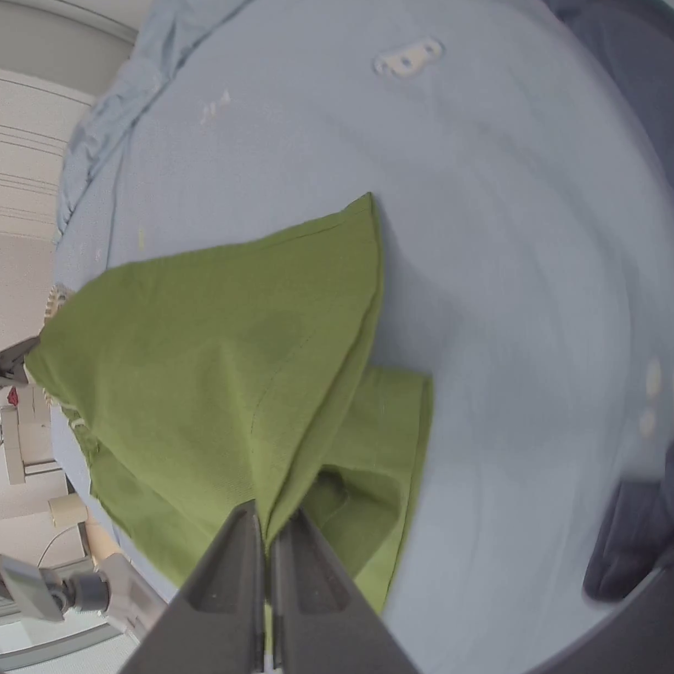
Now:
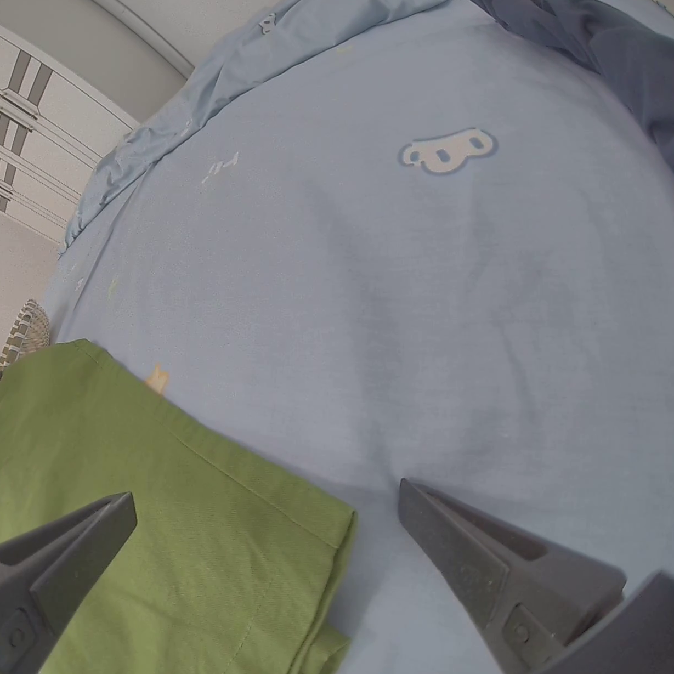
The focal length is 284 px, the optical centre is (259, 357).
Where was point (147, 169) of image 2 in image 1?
[126, 132]
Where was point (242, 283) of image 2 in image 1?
[276, 187]
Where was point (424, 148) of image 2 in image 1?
[390, 58]
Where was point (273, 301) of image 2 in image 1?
[308, 191]
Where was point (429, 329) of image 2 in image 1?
[423, 177]
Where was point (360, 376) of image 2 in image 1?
[387, 218]
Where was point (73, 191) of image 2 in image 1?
[46, 182]
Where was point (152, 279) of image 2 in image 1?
[185, 215]
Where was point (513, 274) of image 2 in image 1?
[469, 132]
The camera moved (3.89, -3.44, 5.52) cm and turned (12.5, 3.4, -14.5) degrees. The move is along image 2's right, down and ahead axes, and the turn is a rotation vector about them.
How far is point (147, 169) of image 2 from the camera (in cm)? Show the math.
Match in image 1: (126, 132)
Lens distortion: too large to triangulate
Estimated depth ~ 52.3 cm
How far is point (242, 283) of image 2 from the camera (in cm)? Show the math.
Match in image 1: (276, 187)
Lens distortion: too large to triangulate
Estimated depth ~ 17.4 cm
